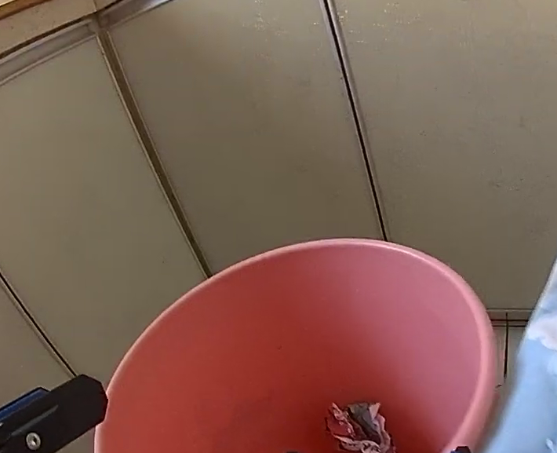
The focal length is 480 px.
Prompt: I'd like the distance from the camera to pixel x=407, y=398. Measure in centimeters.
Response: 33.7 centimetres

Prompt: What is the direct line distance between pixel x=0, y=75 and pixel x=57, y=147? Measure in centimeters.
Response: 15.2 centimetres

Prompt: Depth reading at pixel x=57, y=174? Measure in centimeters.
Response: 68.7 centimetres

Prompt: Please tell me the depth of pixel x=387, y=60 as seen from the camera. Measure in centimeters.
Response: 62.8 centimetres

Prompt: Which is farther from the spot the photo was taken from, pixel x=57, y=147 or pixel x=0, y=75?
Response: Pixel x=57, y=147

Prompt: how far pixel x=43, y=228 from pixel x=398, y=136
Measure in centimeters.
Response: 52.9 centimetres

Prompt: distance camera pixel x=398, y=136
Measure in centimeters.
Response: 68.1 centimetres

